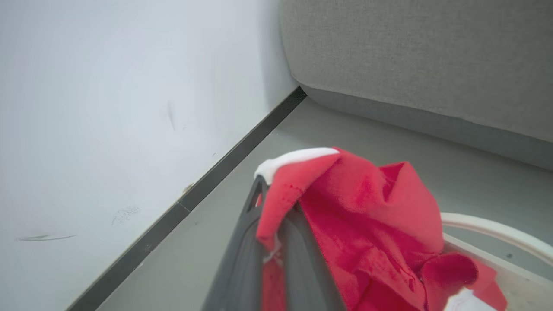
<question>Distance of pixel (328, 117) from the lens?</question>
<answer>It's roughly 21.6 in from the lens.</answer>
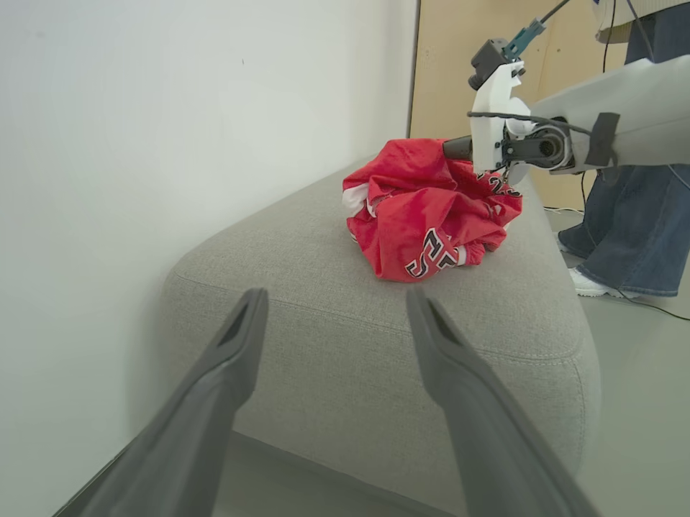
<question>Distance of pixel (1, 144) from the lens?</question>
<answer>It's roughly 12.9 in from the lens.</answer>
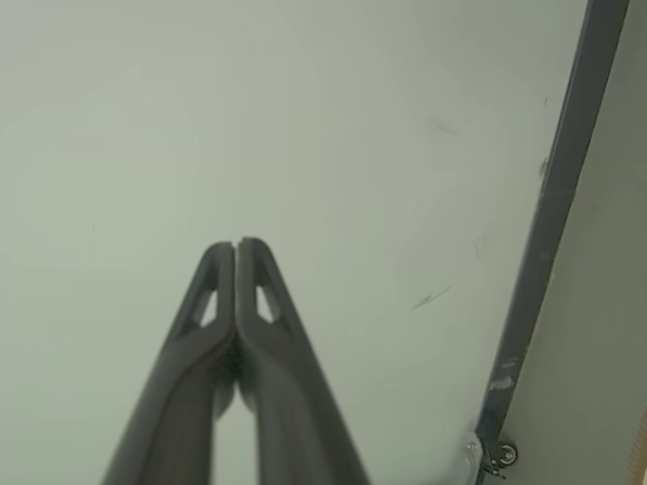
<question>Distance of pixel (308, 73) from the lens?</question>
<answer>It's roughly 22.2 in from the lens.</answer>
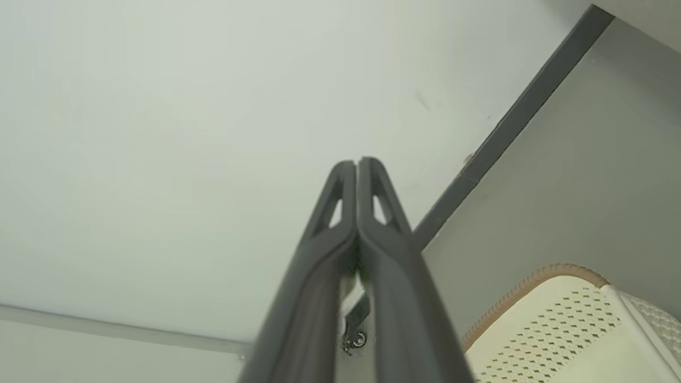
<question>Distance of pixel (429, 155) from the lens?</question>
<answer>It's roughly 29.2 in from the lens.</answer>
